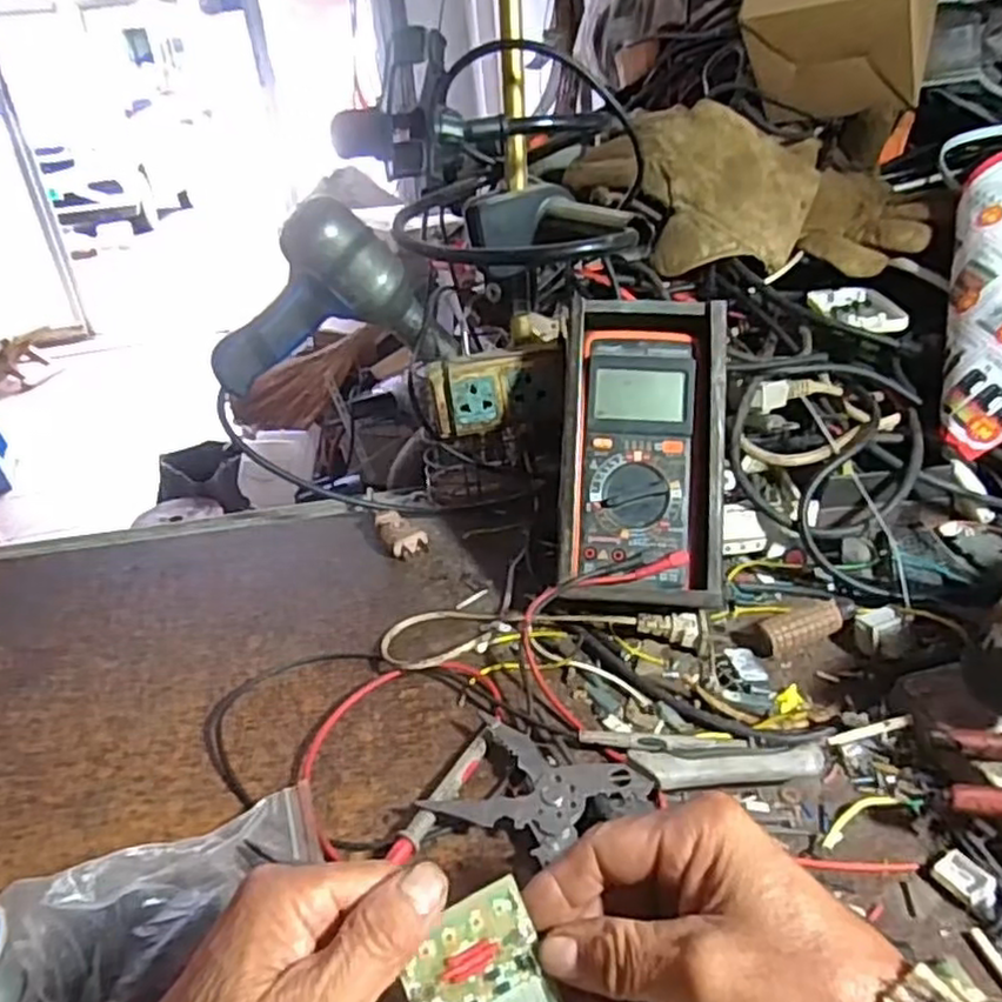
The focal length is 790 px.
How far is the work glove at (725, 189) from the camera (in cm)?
73.0
